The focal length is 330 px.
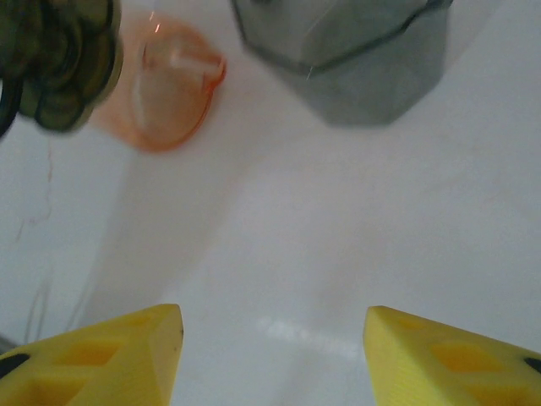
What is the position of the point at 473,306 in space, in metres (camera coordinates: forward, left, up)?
(0.182, -0.114, -0.057)

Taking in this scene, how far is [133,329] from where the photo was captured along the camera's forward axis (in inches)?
2.94

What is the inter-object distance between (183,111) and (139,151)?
5.8 cm

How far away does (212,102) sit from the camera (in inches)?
9.99

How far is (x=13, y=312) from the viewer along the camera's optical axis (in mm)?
372

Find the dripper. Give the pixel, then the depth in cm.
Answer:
(55,59), 17.0 cm

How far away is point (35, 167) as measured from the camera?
0.35 metres

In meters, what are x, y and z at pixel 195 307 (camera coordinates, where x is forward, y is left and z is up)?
(0.263, 0.058, -0.083)

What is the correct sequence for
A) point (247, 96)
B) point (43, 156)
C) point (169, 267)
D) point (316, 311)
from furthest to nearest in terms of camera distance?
point (43, 156) → point (169, 267) → point (247, 96) → point (316, 311)

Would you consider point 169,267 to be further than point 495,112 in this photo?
Yes

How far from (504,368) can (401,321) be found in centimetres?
2.2

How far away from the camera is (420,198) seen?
0.19 m

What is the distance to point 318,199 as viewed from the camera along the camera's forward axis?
0.720ft

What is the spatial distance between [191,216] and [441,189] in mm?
178

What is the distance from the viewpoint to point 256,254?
240 millimetres

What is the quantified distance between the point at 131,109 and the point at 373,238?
226mm

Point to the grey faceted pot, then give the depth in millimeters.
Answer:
(355, 59), 208 millimeters

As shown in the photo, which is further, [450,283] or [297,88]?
[297,88]

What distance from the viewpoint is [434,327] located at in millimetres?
76
